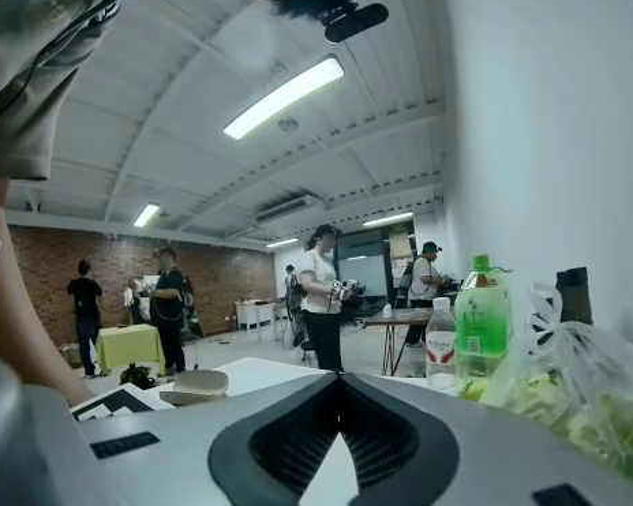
Query: What is the distance between the camera and the case at pixel x=194, y=386? I need it in m. Number only.
Result: 0.49
Query: Estimate how far the surface at x=250, y=134 lies from the case at pixel x=194, y=386 in the physical scene. I need it in m. Number only.
Result: 2.63
Query: Tell me by how much the surface at x=278, y=169 is farther from the camera than the surface at x=250, y=134. I need it in m. Number only.
Result: 0.59
Query: If you stretched a string from the surface at x=175, y=113 straight to the surface at x=430, y=180, how long would it be? I need it in m. Number only.
Result: 3.98
Query: Need the camera-distance difference: the surface at x=430, y=180 minus the surface at x=175, y=113. I need it in m. Number only.
Result: 1.70
Query: Calculate the distance from the surface at x=467, y=291 to the surface at x=476, y=349. I need it in m. Number only.
Result: 0.10
Query: Determine whether the surface at x=476, y=349 is located at a distance greater than 0.2 m from the camera.
Result: Yes.
